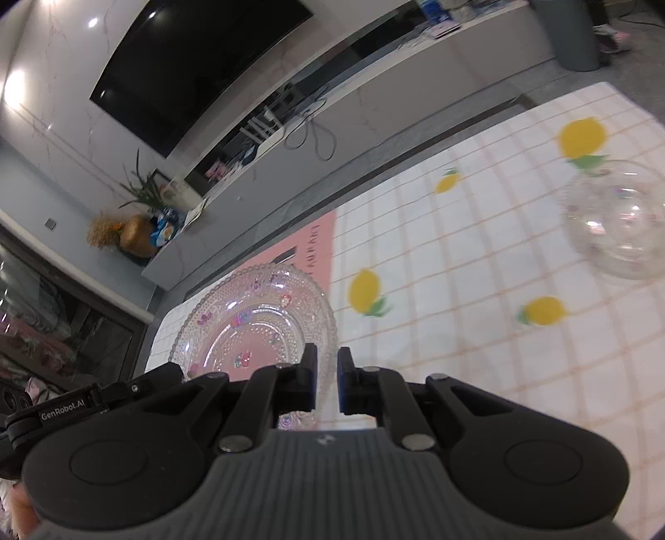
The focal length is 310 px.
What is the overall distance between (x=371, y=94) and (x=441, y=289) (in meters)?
1.208

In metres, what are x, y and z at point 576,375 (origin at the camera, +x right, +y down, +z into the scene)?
(0.201, 0.077, 0.182)

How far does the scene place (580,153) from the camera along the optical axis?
26.0cm

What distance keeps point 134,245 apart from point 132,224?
15.9 centimetres

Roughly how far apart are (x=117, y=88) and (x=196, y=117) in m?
0.549

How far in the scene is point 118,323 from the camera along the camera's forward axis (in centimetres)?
230.5

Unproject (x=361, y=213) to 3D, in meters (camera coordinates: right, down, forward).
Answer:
(0.054, -0.104, 0.482)

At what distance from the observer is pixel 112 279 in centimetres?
225.0

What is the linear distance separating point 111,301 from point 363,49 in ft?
8.674

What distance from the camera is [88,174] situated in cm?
174.5

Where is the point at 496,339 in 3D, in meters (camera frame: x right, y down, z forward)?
(0.153, 0.055, 0.251)

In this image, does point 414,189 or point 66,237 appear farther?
point 66,237

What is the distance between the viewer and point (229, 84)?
1299 mm

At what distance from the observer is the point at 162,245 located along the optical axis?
2.093 metres

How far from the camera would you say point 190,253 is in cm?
206.7

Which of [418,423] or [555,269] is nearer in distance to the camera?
[418,423]

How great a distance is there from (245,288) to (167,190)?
2075 mm

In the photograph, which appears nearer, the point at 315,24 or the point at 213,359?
the point at 213,359

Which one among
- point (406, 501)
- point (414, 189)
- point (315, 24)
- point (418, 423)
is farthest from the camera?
point (315, 24)

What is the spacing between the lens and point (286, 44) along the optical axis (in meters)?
1.210

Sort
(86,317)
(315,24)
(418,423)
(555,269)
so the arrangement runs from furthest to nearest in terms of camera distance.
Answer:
(86,317)
(315,24)
(555,269)
(418,423)

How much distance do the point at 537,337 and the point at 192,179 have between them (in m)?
2.148

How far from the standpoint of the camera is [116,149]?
1.611 m
